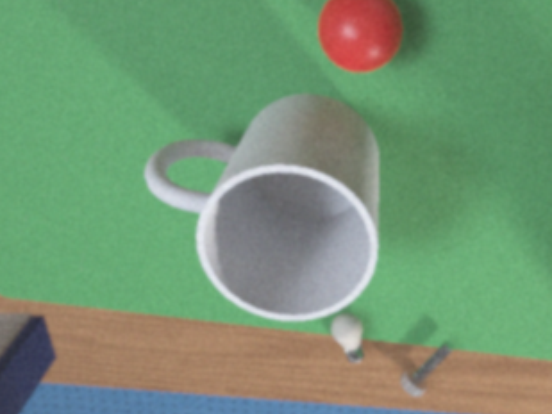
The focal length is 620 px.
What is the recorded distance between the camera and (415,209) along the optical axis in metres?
0.375

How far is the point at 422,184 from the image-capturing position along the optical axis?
1.201 feet

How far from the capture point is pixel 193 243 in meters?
0.410

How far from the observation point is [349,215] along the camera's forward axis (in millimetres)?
367

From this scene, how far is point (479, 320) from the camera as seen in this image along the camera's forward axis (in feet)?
1.329

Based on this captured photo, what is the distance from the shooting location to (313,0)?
12.88 inches

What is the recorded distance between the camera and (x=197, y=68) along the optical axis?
1.166 feet
